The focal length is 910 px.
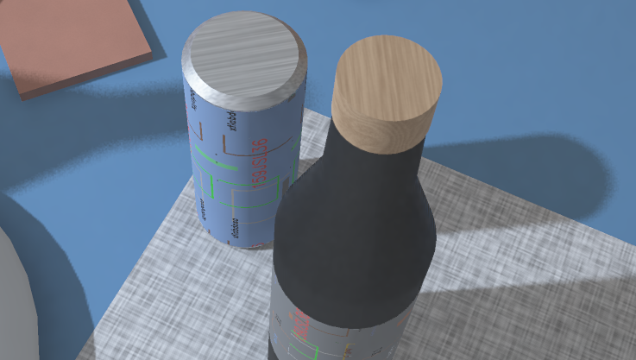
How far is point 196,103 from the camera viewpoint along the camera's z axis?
377mm

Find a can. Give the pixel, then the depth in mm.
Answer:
(243, 121), 373 mm

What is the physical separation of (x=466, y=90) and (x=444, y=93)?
0.014 m

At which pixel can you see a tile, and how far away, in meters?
(66, 29), 0.537 meters

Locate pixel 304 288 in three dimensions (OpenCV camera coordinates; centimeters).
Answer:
(-0.5, 3.9, 32.3)

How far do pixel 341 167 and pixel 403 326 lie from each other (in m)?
0.117

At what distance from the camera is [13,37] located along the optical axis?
20.92 inches

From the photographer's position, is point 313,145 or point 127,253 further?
point 313,145

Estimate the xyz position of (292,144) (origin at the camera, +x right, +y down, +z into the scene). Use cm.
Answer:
(-1.2, -1.6, 41.0)

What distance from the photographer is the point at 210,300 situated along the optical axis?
18.25 inches

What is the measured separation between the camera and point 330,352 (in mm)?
362

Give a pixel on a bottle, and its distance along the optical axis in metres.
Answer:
(356, 222), 0.294 metres

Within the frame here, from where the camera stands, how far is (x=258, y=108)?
367 mm

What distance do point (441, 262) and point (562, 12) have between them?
20.0 centimetres

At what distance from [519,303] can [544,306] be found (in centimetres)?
1.4

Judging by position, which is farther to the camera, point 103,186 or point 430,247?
point 103,186

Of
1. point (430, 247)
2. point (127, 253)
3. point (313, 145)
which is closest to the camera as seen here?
point (430, 247)

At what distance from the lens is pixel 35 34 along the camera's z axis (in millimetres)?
533

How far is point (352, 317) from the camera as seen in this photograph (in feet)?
1.078

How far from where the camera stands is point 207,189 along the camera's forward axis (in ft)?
1.428
